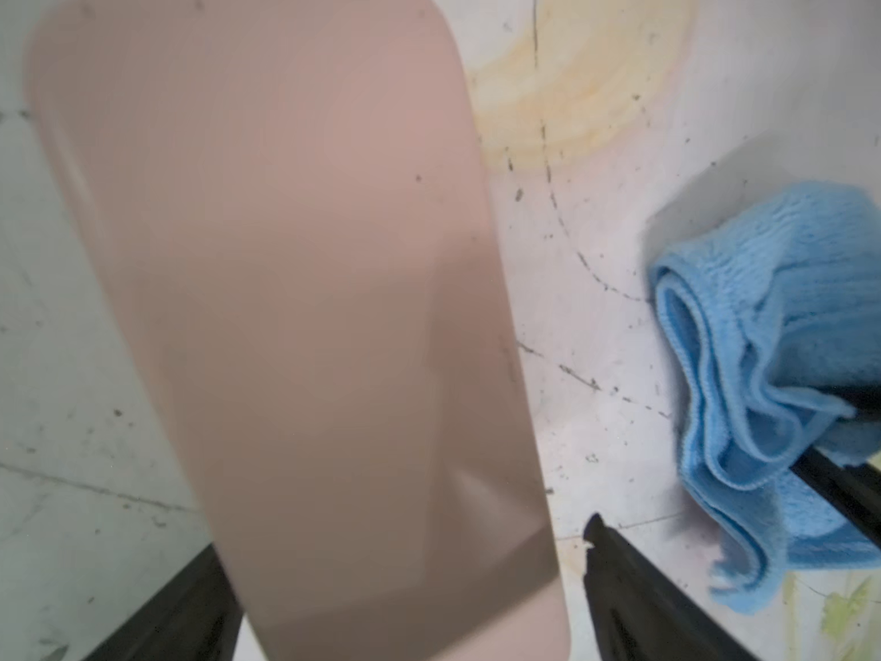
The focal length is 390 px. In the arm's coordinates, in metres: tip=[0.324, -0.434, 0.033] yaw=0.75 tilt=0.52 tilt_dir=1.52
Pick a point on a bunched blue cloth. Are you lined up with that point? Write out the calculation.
Bunched blue cloth: pixel (767, 333)
Going straight down, the gripper lands at: (398, 521)
Offset right in the picture ≈ 0.124 m
Offset up in the picture ≈ 0.046 m
Picture right, in the arm's axes = (cos(yaw), sin(yaw)) = (cos(0.75), sin(0.75)) = (0.732, 0.682)
Picture up, in the arm's axes = (-sin(yaw), cos(yaw)) = (-0.682, 0.732)
Move = offset right * picture right + offset up * picture up = 0.124 * (0.732, 0.682) + 0.046 * (-0.682, 0.732) = (0.059, 0.118) m
Target = tip + move = (0.324, -0.434) + (0.059, 0.118) = (0.383, -0.316) m
Length of the move = sqrt(0.059^2 + 0.118^2) = 0.132 m
Lined up (within 0.02 m)? 0.132 >= 0.02, so no
